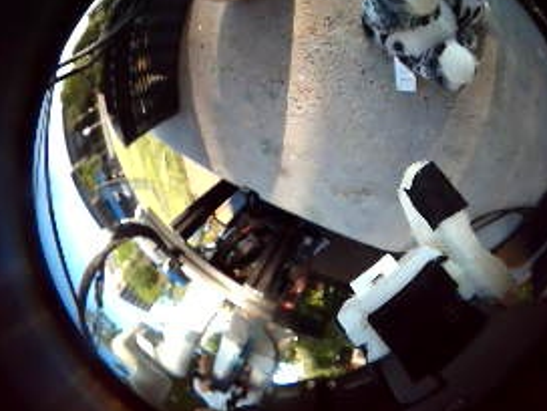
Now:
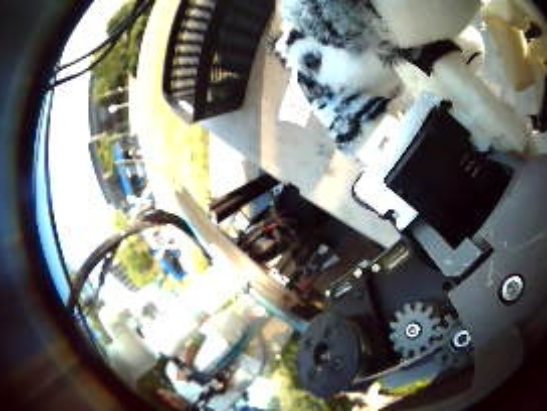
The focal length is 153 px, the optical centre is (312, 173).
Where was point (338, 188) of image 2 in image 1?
[297, 187]
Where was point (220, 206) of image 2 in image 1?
[182, 224]
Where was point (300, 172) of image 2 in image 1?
[252, 173]
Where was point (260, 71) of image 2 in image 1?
[186, 67]
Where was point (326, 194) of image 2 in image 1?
[286, 195]
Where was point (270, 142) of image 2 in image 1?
[214, 144]
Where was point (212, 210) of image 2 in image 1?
[175, 230]
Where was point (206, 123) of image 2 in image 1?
[157, 133]
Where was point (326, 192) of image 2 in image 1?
[285, 193]
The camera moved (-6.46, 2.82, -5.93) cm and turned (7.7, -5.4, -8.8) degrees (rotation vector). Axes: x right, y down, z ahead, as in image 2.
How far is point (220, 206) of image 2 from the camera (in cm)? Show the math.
Match in image 1: (182, 224)
Lens distortion: too large to triangulate
Depth ≈ 37.4 cm
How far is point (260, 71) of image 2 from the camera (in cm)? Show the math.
Match in image 1: (186, 67)
Lens distortion: too large to triangulate
Depth ≈ 29.8 cm
